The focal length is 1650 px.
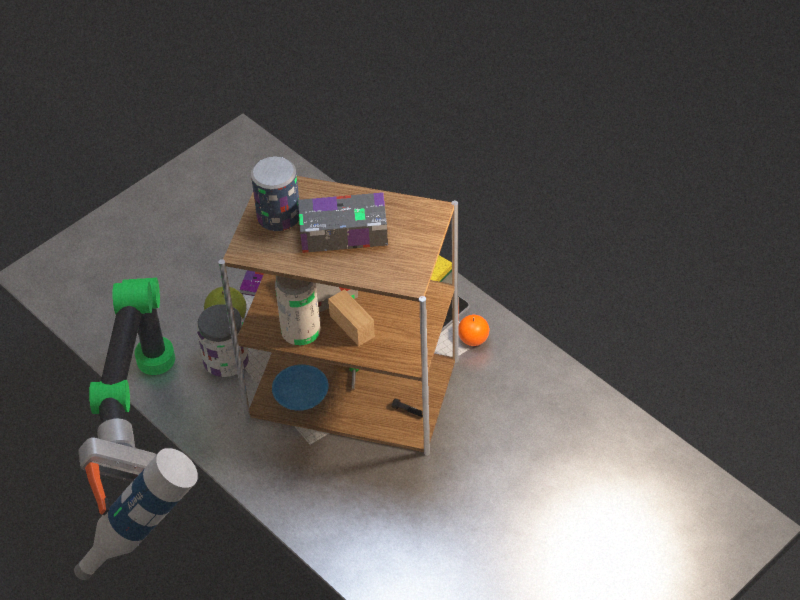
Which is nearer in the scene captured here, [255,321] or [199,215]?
[255,321]

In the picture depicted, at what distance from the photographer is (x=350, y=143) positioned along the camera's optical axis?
4.424m

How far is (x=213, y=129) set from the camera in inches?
176.15

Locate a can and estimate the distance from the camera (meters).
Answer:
[275, 193], 2.686 meters

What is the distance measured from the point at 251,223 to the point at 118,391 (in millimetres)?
372

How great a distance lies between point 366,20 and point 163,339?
6.153 feet

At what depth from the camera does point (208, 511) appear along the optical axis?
12.073ft

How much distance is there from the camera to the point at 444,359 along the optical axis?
3111mm

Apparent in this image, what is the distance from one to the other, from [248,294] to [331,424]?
0.368 metres

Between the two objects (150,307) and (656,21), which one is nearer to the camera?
(150,307)

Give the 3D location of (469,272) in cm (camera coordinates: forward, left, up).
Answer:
(411.5, -17.3, 6.9)

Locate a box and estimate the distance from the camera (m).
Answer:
[343,222], 2.698 m

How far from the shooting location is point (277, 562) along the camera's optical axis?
359.0 cm

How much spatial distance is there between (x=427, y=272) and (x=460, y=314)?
50.4 cm

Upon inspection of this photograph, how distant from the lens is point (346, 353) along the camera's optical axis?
285.7 cm

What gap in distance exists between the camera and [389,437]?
9.836 feet

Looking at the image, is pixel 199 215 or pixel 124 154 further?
pixel 124 154

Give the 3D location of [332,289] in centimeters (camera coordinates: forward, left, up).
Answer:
(291.5, 11.9, 1.9)

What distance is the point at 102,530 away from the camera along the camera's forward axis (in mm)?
2664
